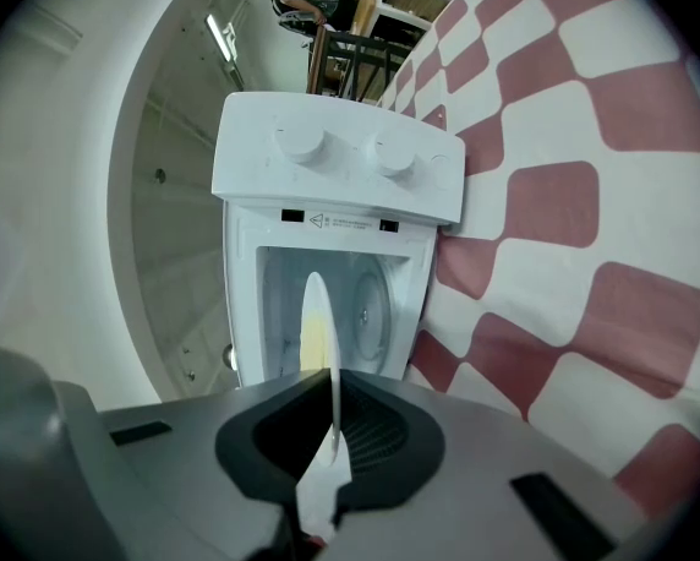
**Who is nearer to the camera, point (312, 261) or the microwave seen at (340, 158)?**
The microwave seen at (340, 158).

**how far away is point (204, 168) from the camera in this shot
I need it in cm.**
293.2 cm.

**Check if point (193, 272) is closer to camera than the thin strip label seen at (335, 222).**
No.

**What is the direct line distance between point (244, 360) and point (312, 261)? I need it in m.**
0.289 m.

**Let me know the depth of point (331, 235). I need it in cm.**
18.8 cm.

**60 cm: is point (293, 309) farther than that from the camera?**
No.

